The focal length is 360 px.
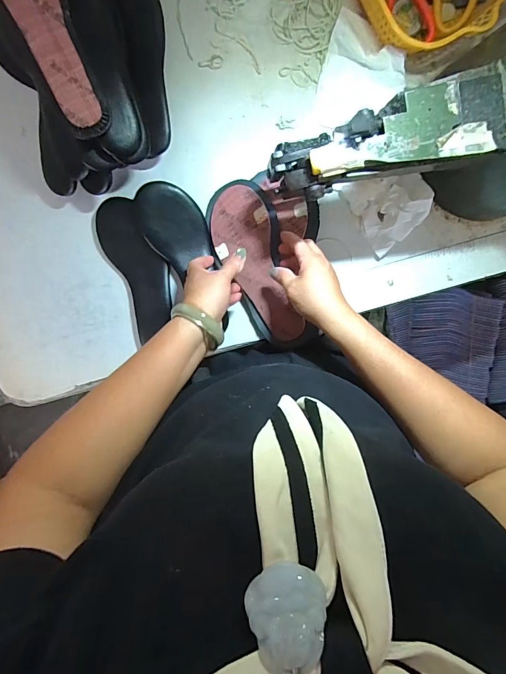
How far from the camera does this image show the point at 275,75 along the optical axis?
0.508m

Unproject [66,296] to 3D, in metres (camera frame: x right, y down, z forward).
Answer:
(-0.280, -0.061, 0.538)

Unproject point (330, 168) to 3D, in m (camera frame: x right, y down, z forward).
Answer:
(0.077, -0.169, 0.359)

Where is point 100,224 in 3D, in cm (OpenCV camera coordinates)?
(-21.7, -16.1, 51.1)

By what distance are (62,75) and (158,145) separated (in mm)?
119

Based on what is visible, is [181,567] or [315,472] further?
[315,472]

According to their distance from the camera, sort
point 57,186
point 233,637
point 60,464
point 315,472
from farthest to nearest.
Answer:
point 57,186
point 60,464
point 315,472
point 233,637

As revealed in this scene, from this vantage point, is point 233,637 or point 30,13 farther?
point 30,13

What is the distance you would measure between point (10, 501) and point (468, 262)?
2.153 ft

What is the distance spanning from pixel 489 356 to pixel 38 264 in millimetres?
1187

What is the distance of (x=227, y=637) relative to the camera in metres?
0.137

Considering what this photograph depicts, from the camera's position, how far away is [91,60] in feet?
1.272

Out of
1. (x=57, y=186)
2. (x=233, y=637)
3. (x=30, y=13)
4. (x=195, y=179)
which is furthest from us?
(x=195, y=179)

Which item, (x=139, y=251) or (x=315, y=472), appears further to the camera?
(x=139, y=251)

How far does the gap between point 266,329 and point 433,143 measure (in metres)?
0.305

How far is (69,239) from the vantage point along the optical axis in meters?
0.525

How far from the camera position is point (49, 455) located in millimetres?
314

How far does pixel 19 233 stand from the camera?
0.518m

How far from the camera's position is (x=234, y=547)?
16.0 cm

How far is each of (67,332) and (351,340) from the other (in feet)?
1.378

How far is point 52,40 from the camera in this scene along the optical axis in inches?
14.48

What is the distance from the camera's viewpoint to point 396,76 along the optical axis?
488 millimetres

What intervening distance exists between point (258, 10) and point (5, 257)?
0.492 metres
